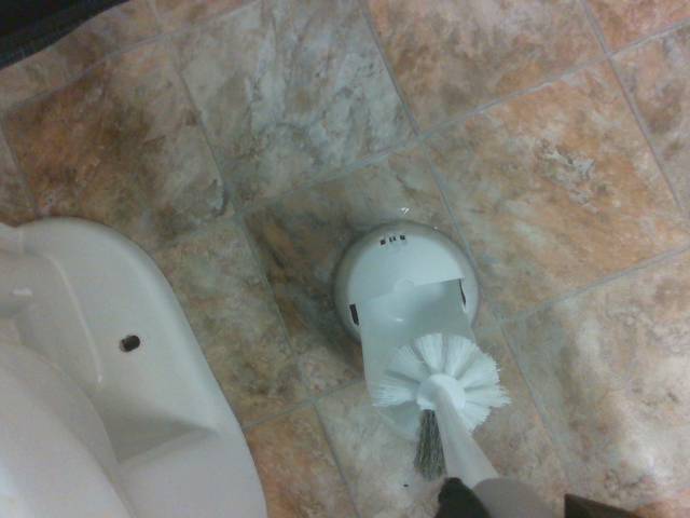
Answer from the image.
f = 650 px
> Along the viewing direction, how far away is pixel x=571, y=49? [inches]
Roughly 24.8 inches
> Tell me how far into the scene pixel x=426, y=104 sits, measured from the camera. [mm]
Roughly 638 millimeters
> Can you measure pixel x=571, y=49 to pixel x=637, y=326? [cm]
Roughly 26.8 centimeters
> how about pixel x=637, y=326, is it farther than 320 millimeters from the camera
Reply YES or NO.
YES
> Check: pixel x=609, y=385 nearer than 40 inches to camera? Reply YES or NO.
YES
